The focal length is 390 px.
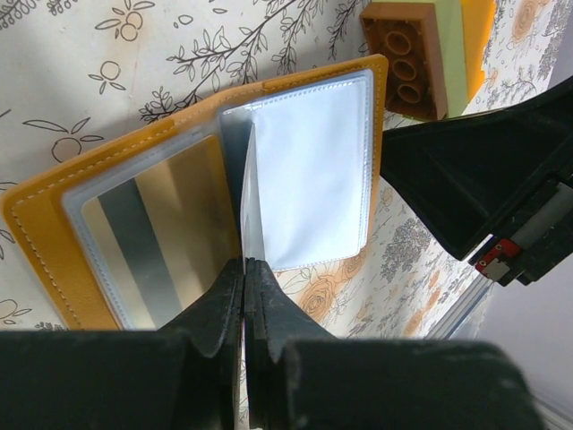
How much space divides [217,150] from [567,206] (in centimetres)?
12.8

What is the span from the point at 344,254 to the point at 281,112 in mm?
83

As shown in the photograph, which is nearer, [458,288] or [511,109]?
[511,109]

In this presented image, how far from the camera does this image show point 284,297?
0.327 ft

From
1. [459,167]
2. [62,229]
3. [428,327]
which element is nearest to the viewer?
[62,229]

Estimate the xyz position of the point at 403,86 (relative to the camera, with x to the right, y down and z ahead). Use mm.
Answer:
(61, -68, 210)

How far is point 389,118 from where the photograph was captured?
9.32 inches

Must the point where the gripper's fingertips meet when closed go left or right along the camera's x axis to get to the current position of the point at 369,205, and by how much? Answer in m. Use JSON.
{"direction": "right", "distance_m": 0.055}

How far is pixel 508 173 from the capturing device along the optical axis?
164mm

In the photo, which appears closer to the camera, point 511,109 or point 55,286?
point 55,286

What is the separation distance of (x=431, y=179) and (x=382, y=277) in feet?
0.499

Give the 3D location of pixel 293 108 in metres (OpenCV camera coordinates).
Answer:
(0.002, -0.042, 0.153)

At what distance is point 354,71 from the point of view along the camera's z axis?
0.527 ft

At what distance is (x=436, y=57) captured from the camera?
0.184 m

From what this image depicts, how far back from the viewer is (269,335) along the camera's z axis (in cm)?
7.4

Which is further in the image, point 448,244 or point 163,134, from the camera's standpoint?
point 448,244

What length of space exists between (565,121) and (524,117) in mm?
13

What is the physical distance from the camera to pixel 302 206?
17.7cm

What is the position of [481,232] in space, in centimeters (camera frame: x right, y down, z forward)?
(8.1, 0.7, 16.8)

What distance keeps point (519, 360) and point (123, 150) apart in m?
0.811

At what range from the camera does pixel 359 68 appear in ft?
0.532

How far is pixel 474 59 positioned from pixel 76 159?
203 mm

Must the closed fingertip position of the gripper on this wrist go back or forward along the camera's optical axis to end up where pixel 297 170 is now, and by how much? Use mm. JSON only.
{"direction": "forward", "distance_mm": 19}

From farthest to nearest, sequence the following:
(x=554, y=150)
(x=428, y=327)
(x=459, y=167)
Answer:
(x=428, y=327), (x=459, y=167), (x=554, y=150)

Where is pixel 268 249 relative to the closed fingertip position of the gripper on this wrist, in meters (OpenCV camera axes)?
(0.006, -0.004, 0.036)

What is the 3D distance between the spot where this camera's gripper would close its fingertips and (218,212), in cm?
2.4

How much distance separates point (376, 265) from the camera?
30.7 cm
